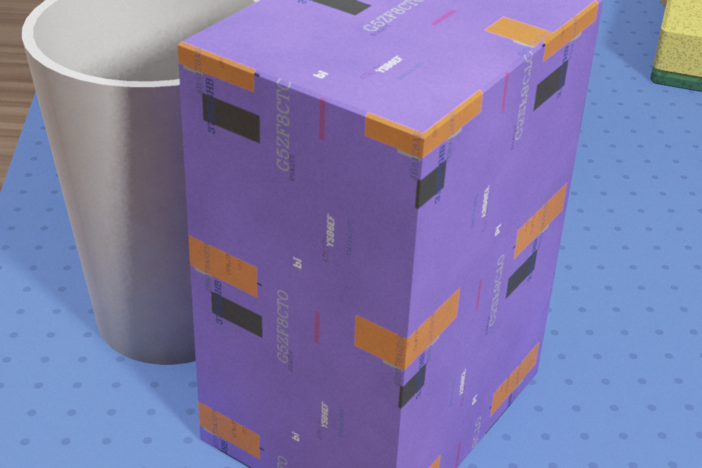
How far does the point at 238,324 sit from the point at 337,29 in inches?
3.25

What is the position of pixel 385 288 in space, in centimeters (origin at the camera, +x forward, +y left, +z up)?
(26.5, -0.8, -1.2)

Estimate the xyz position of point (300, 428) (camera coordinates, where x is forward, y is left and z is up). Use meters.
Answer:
(0.311, 0.013, -0.052)

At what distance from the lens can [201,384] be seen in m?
0.329

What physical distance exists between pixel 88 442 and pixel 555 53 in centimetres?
17.6

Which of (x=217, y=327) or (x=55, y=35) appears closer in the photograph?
(x=217, y=327)

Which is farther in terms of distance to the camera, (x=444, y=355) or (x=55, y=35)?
(x=55, y=35)

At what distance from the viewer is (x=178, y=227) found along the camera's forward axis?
0.332 metres

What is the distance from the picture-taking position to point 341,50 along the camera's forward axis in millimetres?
266

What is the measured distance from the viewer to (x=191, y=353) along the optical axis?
369mm

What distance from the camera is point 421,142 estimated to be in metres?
0.238

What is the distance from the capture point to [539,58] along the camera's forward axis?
0.274 metres

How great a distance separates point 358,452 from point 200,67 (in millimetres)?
108

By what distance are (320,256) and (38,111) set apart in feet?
0.860

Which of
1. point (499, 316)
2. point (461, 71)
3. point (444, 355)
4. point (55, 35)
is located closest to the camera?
point (461, 71)

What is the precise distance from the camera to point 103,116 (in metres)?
0.306

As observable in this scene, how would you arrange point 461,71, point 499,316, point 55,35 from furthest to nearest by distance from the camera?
point 55,35 → point 499,316 → point 461,71

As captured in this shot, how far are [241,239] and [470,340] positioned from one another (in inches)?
2.66

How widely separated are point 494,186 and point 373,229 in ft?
0.126

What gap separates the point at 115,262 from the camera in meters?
0.343

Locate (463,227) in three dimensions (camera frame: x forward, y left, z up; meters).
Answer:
(0.273, -0.026, 0.001)

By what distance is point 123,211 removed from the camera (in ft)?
1.075

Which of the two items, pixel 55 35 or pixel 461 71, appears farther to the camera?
pixel 55 35
